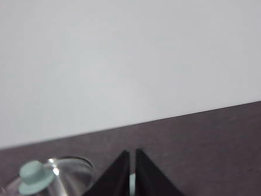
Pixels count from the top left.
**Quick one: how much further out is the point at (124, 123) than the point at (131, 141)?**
Approx. 11.2 cm

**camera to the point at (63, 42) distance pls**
Approx. 77.8 cm

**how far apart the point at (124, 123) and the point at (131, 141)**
Approx. 12.0 cm

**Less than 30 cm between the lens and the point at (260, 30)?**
No

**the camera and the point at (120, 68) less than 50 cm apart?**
No

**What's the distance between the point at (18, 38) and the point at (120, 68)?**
Approx. 32.3 cm

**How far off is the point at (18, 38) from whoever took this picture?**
Approx. 79.9 cm

